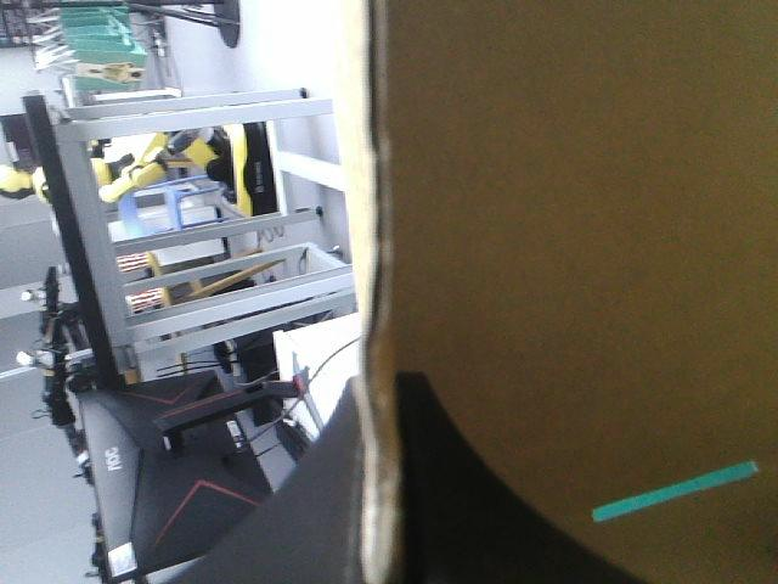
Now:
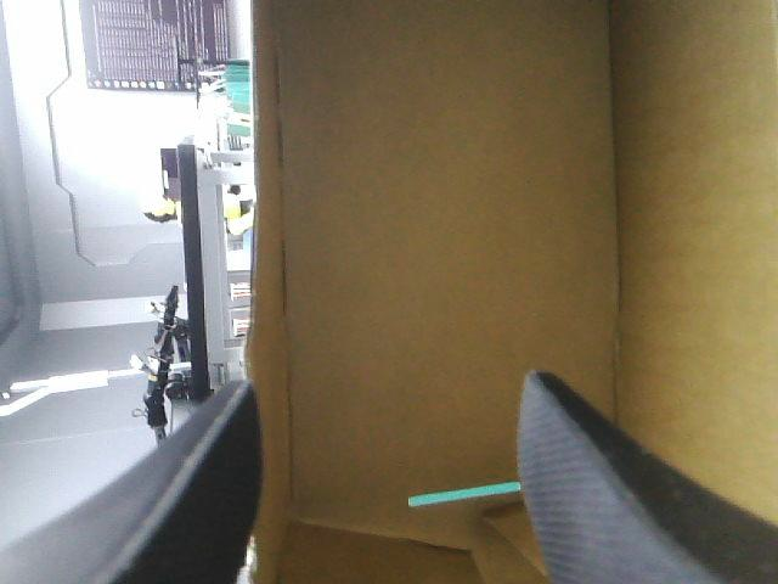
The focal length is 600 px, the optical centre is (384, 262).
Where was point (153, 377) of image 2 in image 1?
[49, 372]
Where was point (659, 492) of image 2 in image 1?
on the gripper
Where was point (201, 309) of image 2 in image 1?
[90, 288]
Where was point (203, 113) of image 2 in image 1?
[42, 68]
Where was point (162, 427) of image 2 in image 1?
[71, 425]
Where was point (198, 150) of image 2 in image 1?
[49, 104]
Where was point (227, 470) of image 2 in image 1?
on the gripper
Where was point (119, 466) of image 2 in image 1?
[29, 471]
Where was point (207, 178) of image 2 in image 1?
[67, 137]
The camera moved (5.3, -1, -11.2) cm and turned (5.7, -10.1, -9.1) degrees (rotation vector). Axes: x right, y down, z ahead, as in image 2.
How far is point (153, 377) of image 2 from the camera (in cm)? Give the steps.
In image 1: (49, 372)
Lens distortion: small
Without the rotation = (49, 372) rotated by (-5.7, 10.1, 9.1) degrees = (155, 380)
Disparity in y = 380 - 377 = 3 px, too small to triangulate
Depth ≈ 197.9 cm
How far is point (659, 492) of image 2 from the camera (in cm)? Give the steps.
In image 1: it moves with the camera, so can't triangulate
Depth ≈ 7.7 cm
